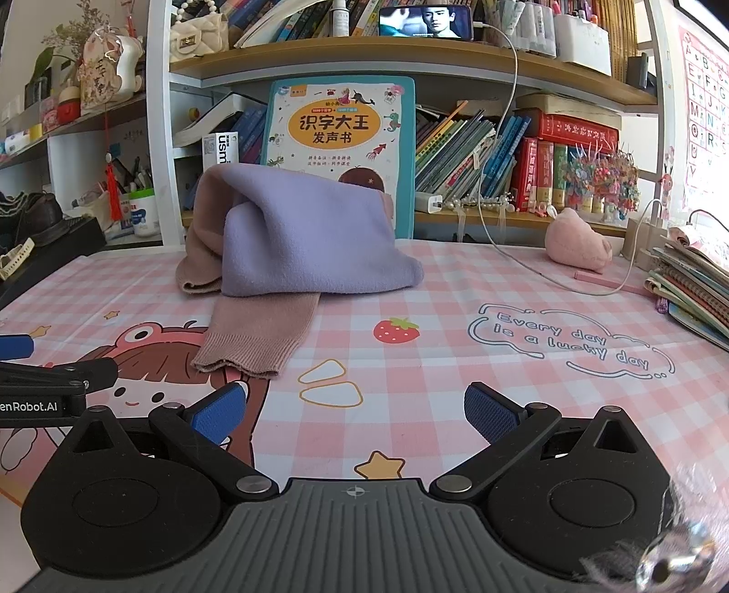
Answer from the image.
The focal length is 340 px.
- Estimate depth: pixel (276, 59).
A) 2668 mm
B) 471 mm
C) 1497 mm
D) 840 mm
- B)
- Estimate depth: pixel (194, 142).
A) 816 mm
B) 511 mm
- B)
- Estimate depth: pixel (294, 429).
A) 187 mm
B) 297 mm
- A)
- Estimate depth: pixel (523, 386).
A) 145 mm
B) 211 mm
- B)
